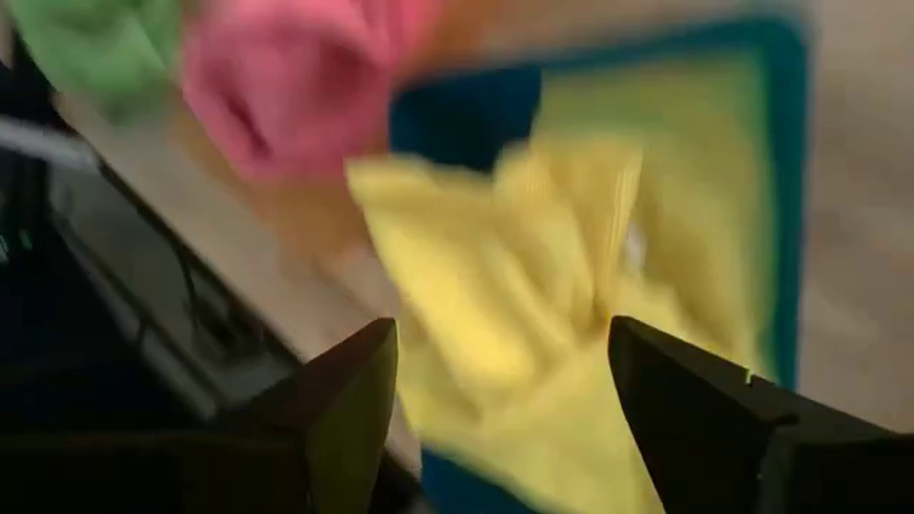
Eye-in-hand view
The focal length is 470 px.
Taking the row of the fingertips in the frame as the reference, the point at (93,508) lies below it.
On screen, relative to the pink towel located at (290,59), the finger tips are lower.
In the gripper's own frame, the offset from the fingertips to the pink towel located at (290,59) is 4.6 inches left, 2.8 inches up and 8.1 inches forward.
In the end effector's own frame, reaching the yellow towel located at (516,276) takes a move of 0.5 inches right, 1.1 inches down and 4.1 inches forward.
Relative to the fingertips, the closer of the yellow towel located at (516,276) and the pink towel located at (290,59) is the yellow towel.
